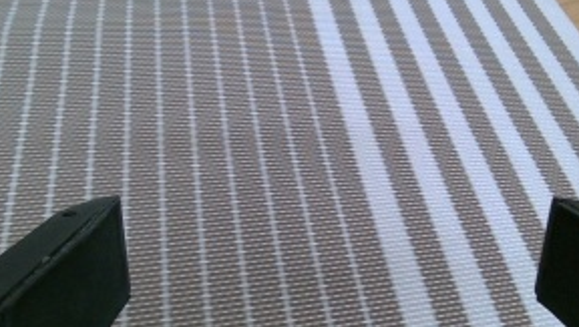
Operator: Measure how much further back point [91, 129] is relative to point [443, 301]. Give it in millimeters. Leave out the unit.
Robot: 25
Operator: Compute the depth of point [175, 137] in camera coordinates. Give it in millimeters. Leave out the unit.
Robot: 172
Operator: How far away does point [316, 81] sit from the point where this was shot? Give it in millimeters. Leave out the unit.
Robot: 199
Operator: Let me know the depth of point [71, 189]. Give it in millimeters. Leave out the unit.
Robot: 155
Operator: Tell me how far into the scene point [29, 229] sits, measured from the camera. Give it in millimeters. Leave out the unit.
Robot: 145
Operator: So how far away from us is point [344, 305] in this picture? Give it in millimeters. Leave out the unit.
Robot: 142
